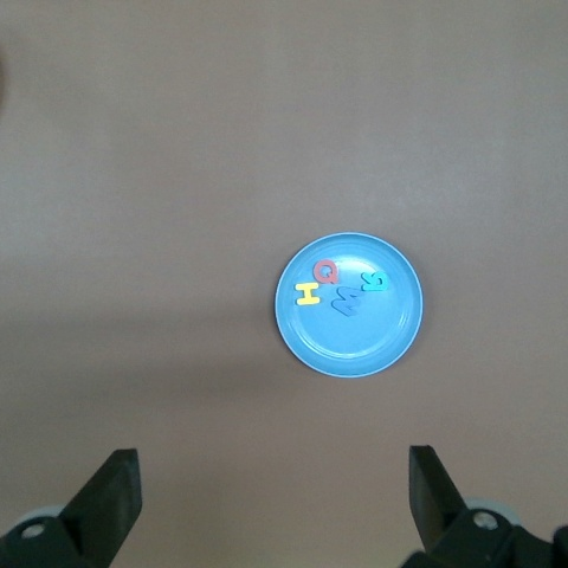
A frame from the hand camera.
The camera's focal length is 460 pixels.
The blue plate has a width of 7.7 in.
